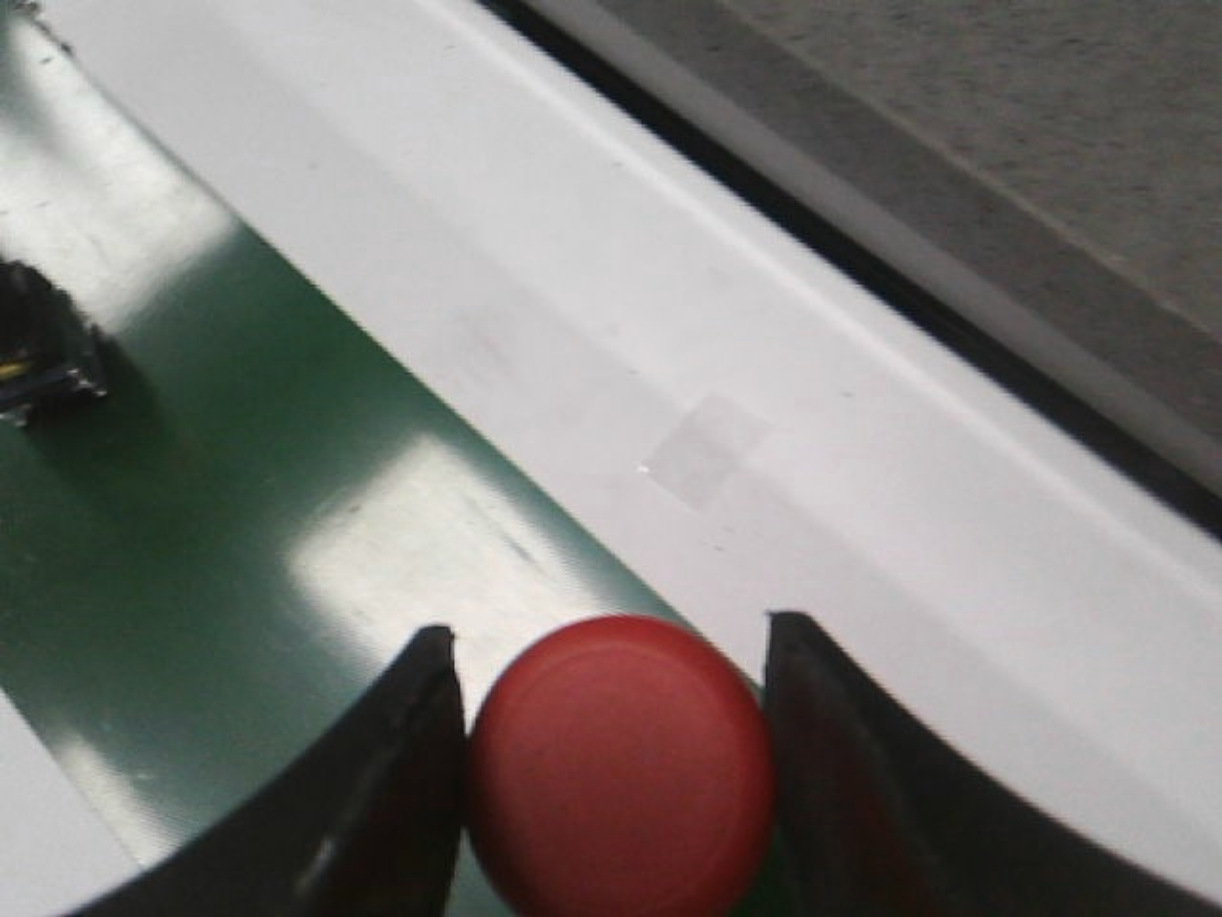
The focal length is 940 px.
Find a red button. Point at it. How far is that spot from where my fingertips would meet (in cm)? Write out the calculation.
Where the fingertips would meet: pixel (629, 694), depth ≈ 11.7 cm
Red button: pixel (621, 791), depth ≈ 10.2 cm
Forward = object depth - fingertip depth = 10.2 - 11.7 = -1.5 cm
Right of the fingertips ≈ -0.1 cm
Down from the fingertips ≈ 0.6 cm
Total distance = √(forward² + right² + down²) = √((-1.5)² + (-0.1)² + 0.6²) = 1.6 cm
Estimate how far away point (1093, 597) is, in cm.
33.9
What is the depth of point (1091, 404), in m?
0.358
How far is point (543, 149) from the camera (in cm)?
42.4
